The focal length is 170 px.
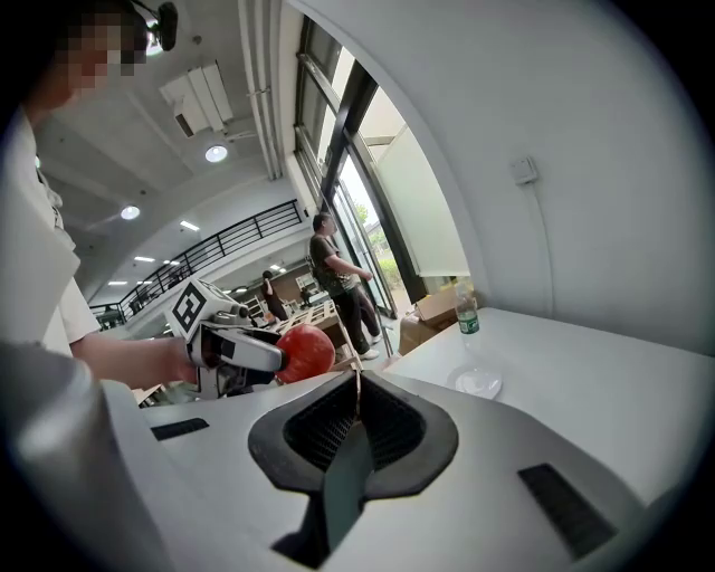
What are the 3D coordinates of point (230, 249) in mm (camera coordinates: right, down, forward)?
(-3653, -1098, 4070)

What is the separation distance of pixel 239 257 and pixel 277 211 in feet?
5.587

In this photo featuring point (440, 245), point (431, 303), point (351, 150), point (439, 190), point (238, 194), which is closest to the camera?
point (431, 303)

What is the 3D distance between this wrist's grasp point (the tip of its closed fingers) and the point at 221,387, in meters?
0.199

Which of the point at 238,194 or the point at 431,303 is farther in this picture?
the point at 238,194

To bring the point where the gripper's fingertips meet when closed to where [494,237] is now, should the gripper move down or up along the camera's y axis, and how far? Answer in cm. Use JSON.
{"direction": "up", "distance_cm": 25.9}

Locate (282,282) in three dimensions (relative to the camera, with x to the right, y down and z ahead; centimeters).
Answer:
(-201.2, -15.8, 418.9)

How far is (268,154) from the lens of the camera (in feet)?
12.043

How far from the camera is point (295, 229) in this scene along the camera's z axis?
4.445 metres

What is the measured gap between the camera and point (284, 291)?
164.66 inches

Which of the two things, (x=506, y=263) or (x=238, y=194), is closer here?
(x=506, y=263)

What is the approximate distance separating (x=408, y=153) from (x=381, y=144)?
1.429 feet

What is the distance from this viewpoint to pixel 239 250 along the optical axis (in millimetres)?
4005

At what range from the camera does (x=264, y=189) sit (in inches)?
165.56

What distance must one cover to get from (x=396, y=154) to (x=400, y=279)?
4.559 ft

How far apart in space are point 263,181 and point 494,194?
226.52 inches

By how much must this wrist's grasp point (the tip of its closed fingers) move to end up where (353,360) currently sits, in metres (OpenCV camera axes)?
(-0.027, 0.416, 0.936)

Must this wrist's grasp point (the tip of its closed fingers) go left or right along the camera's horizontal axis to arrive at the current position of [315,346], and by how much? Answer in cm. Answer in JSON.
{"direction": "left", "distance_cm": 3.8}

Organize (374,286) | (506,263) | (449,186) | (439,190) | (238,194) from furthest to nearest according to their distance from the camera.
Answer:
(238,194) → (374,286) → (439,190) → (449,186) → (506,263)

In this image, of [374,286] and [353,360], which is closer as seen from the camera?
[353,360]

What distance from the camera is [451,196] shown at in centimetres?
65.0

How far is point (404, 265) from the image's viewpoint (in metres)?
1.731

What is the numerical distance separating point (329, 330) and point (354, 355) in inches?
9.68

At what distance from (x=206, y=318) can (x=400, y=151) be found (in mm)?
1614

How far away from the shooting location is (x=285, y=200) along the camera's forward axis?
4434 mm

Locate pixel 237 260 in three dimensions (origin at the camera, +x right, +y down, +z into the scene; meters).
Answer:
(-3.331, -0.750, 4.012)

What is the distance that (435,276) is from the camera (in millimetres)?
1506
